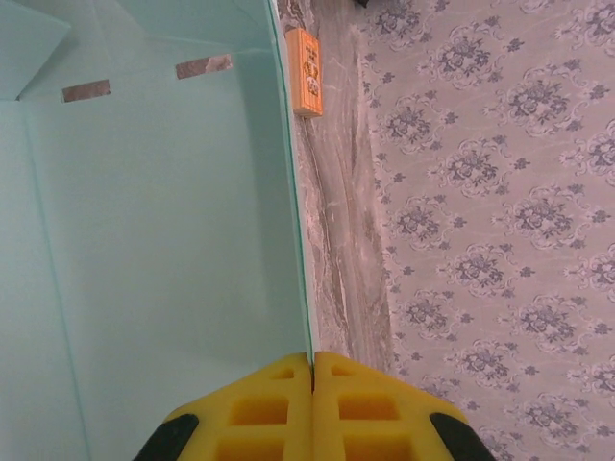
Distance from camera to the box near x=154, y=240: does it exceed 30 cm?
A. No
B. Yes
A.
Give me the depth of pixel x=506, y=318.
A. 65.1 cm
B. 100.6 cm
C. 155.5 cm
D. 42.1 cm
D.
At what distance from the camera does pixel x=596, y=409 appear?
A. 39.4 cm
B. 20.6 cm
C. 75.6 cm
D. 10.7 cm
A.
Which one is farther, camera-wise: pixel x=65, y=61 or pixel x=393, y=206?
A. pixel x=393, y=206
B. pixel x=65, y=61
A.
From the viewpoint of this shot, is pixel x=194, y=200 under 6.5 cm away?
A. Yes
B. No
B.
